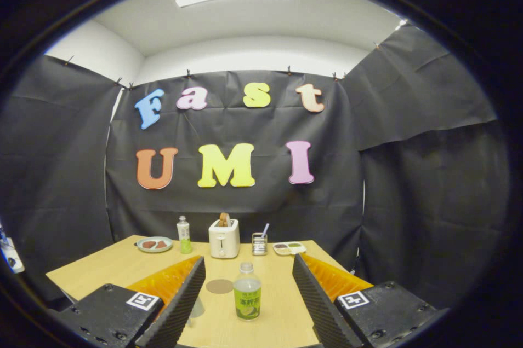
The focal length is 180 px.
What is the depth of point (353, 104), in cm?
98.1
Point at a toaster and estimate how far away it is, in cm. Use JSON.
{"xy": [224, 238], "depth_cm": 70.8}
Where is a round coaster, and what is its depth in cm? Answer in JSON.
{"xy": [219, 286], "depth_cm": 48.2}
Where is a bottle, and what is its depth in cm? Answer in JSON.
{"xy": [247, 298], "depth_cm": 29.5}
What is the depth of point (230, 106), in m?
1.064
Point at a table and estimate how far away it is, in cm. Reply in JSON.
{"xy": [114, 265], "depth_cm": 48.2}
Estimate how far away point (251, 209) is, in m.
1.018
